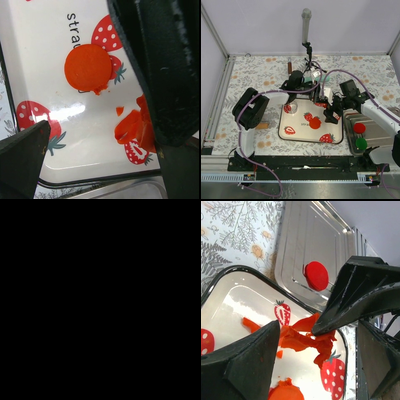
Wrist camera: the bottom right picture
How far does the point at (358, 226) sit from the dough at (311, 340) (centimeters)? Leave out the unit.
58.1
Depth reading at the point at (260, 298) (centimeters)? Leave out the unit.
26.7
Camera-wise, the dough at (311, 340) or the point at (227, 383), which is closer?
point at (227, 383)
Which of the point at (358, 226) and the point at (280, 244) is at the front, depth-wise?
point at (280, 244)
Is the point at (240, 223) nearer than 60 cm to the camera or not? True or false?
True
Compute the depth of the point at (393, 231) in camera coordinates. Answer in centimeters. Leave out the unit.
61.1
